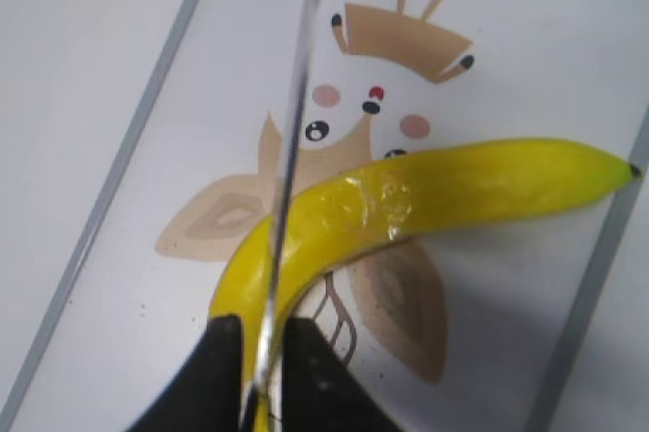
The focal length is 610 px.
The gap between the jaw tips and the plastic banana seen at (382, 202) is about 13.9 centimeters.
